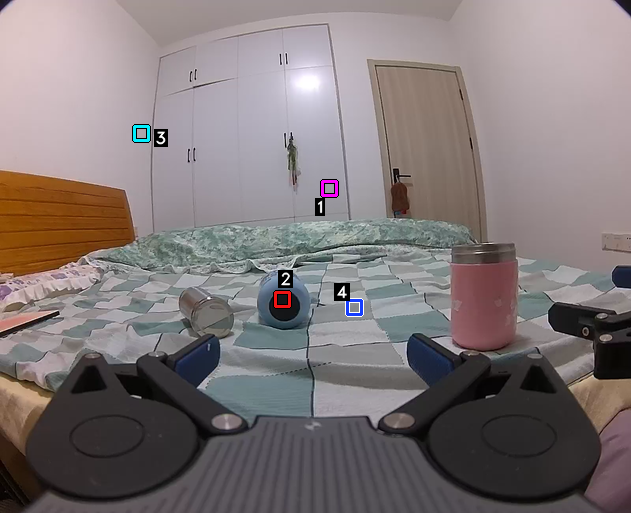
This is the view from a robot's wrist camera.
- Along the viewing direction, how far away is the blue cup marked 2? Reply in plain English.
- From the viewpoint of this photo, the blue cup marked 2 is 0.44 meters away.
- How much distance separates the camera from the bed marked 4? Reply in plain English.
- In this image, the depth of the bed marked 4 is roughly 0.51 meters.
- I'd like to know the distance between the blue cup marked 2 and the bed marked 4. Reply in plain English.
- The 3D distance between the blue cup marked 2 and the bed marked 4 comes to 0.14 meters.
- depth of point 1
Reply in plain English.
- In camera coordinates, point 1 has a depth of 2.33 meters.
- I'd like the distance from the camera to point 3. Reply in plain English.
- The z-distance from the camera to point 3 is 2.13 meters.
